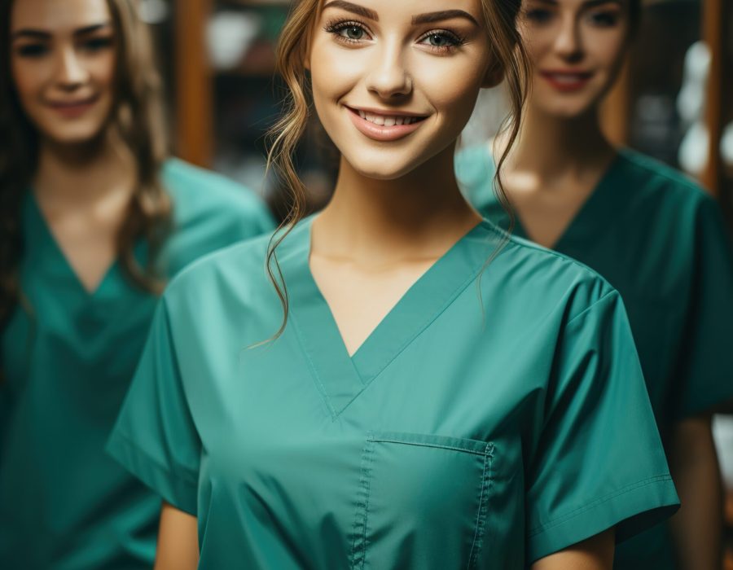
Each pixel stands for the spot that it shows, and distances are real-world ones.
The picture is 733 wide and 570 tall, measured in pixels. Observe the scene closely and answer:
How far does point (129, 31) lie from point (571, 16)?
660mm

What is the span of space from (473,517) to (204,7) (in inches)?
83.3

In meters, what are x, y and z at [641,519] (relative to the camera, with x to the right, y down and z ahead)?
(0.27, 0.23, 0.97)

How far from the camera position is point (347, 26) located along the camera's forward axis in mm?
979

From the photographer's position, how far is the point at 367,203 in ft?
3.49

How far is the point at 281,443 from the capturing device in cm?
97

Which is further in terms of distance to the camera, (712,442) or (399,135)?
(712,442)

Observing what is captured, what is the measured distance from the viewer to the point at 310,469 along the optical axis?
958mm

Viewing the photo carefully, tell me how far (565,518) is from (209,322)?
0.44 meters

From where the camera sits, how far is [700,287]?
133 cm

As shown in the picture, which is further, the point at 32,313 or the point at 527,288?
the point at 32,313

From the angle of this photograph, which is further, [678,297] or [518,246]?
[678,297]

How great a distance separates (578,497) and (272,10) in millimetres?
2259

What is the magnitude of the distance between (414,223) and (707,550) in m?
0.59

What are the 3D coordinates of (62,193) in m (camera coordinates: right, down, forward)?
(-0.47, -0.14, 1.52)

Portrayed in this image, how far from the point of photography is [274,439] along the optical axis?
98cm

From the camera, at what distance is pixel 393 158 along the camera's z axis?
96cm

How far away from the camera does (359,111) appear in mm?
971

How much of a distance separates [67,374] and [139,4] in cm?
59

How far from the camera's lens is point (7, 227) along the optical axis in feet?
4.82

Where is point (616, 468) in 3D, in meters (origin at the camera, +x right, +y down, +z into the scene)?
(0.24, 0.18, 0.95)
